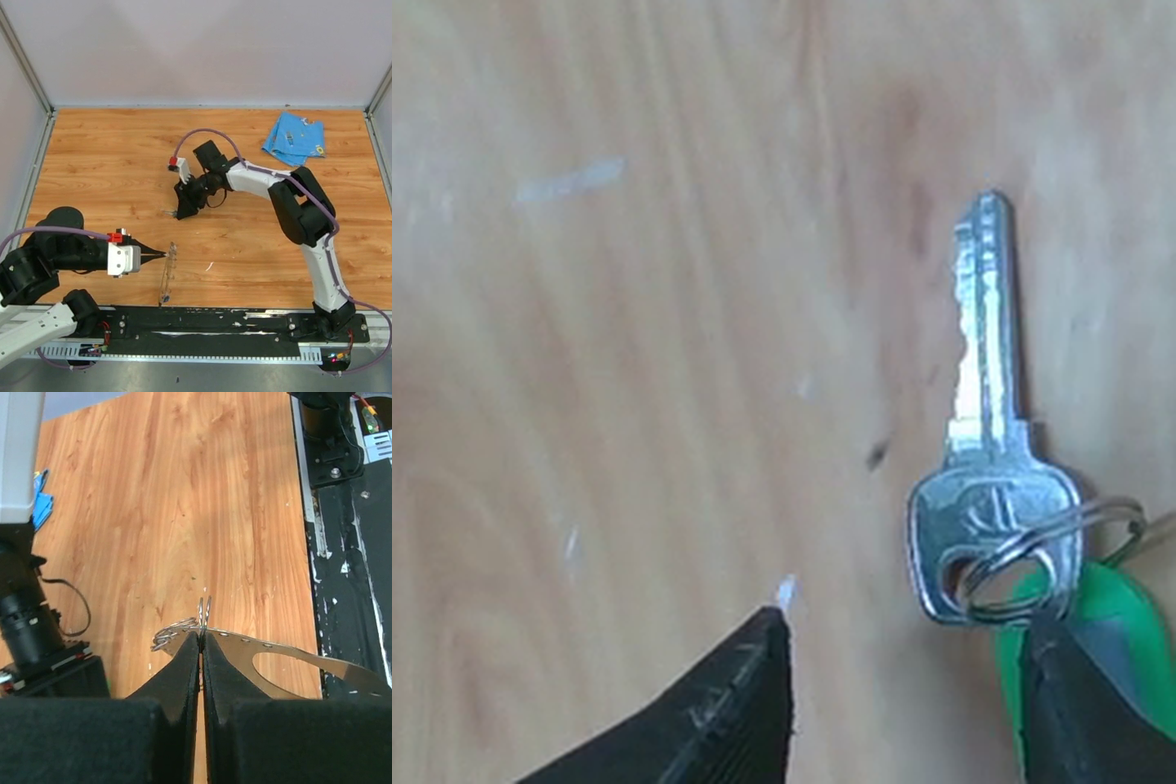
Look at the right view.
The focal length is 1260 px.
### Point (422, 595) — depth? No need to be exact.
22 cm.

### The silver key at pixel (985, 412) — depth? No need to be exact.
15 cm.

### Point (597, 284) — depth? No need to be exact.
19 cm.

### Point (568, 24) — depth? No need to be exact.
20 cm.

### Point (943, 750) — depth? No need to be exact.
16 cm.

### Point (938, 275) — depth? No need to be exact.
16 cm.

